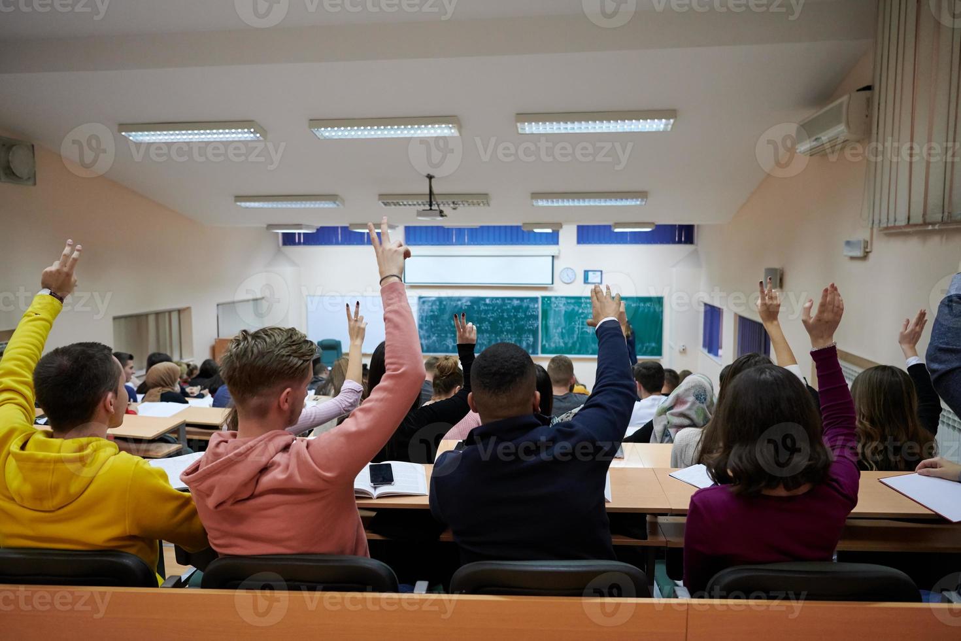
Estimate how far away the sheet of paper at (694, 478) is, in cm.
191.6
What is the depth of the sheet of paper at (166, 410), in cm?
399.2
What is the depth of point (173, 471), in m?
2.059
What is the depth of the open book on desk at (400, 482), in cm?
181.7
